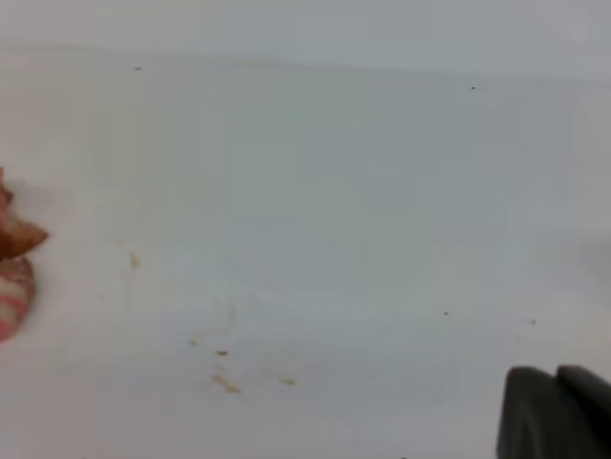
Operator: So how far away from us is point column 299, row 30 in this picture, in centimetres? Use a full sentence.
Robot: From the lens, point column 299, row 30 is about 44.7 centimetres away.
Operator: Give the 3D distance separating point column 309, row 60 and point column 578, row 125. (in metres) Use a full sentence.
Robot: The segment joining point column 309, row 60 and point column 578, row 125 has a length of 0.194 metres.
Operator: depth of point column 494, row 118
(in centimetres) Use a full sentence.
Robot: The range from the camera to point column 494, row 118 is 45.3 centimetres.
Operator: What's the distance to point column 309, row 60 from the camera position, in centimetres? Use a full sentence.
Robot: Measured from the camera, point column 309, row 60 is 46.1 centimetres away.
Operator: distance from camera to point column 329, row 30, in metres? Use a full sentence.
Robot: Point column 329, row 30 lies at roughly 0.450 metres from the camera.
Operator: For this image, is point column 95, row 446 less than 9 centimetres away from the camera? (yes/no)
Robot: No
